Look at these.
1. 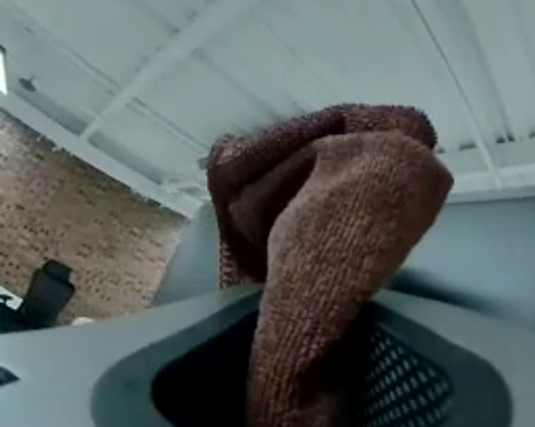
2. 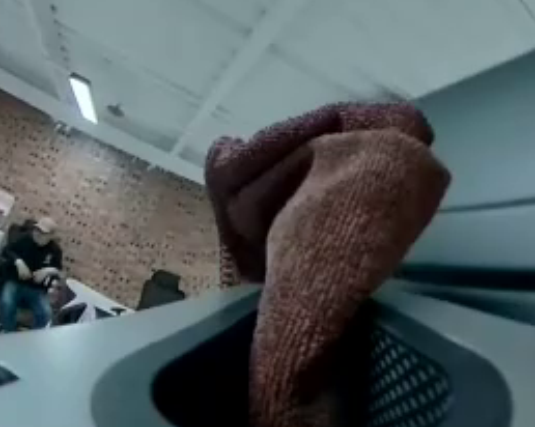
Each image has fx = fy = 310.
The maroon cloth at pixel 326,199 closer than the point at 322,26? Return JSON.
{"value": true}
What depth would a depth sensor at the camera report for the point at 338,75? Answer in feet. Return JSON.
{"value_ft": 6.3}
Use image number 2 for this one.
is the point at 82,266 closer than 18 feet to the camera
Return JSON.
{"value": true}
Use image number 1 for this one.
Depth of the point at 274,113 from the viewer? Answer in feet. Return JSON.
{"value_ft": 7.4}
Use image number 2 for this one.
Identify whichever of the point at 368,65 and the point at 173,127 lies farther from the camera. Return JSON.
{"value": "point at 173,127"}
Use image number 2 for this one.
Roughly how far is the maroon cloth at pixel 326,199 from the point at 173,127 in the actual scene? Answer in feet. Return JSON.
{"value_ft": 13.3}
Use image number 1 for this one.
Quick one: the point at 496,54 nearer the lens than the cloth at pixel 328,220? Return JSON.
{"value": false}
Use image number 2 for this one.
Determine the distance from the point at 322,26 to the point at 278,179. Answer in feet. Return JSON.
{"value_ft": 5.9}
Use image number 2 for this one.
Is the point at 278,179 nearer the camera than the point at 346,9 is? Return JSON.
{"value": true}
